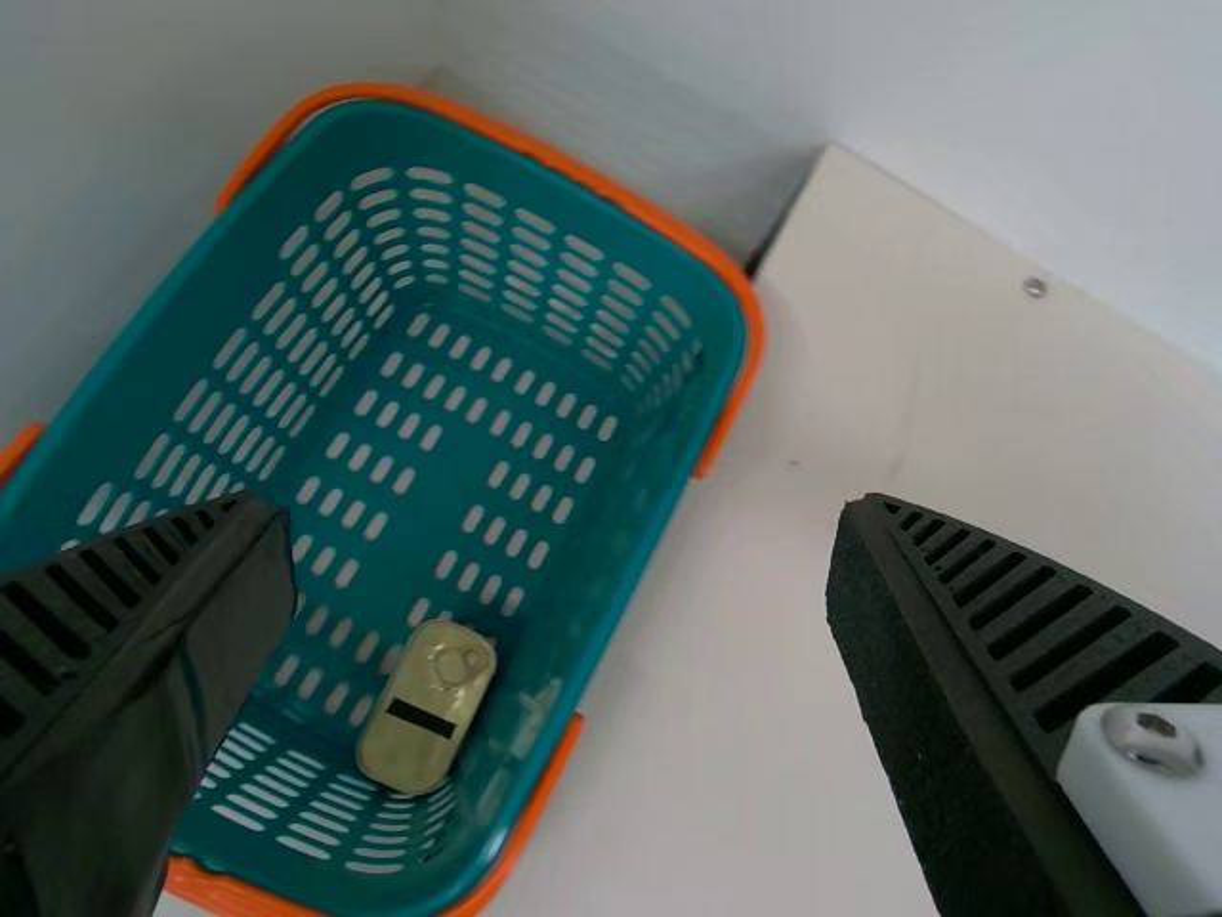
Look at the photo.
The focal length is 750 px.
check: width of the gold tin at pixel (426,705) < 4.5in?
yes
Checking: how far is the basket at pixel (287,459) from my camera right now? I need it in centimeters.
Maybe 50.7cm.
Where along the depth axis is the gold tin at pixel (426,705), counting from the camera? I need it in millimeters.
The depth is 457mm.
